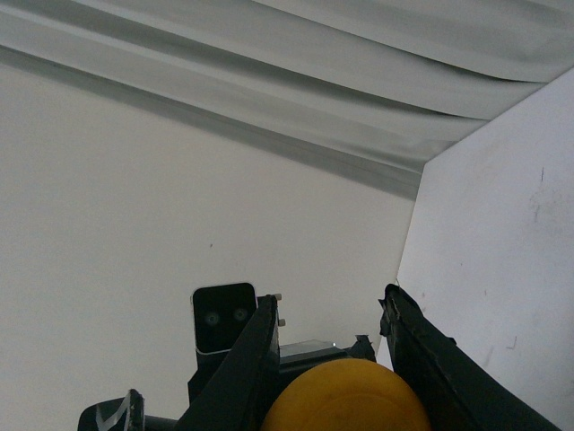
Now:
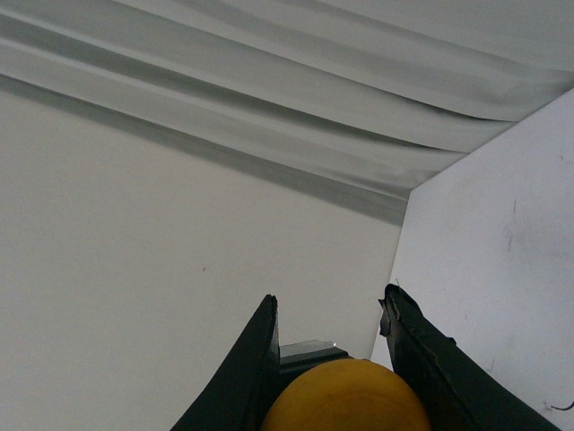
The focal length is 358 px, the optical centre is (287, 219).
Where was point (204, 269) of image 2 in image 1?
[210, 246]
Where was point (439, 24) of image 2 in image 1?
out of view
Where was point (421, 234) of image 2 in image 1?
[435, 208]
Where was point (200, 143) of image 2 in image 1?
[204, 115]
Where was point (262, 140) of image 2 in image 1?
[269, 110]
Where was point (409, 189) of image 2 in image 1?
[423, 162]
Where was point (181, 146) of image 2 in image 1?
[185, 119]
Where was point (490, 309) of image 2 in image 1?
[512, 284]
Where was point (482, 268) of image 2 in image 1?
[503, 241]
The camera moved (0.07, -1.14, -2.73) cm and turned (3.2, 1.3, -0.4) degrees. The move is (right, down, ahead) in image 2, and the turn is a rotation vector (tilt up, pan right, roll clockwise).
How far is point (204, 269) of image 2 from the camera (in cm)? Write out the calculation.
Same point in image 1: (210, 246)
Lens distortion: small
Without the rotation = (210, 246) rotated by (-3.2, -1.3, 0.4) degrees = (201, 266)
Parallax in x = 201 - 204 = -3 px, too small to triangulate
Depth ~ 82.1 cm
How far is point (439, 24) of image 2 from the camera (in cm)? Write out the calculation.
Same point in image 1: out of view, so can't triangulate
Depth ~ 36.6 cm
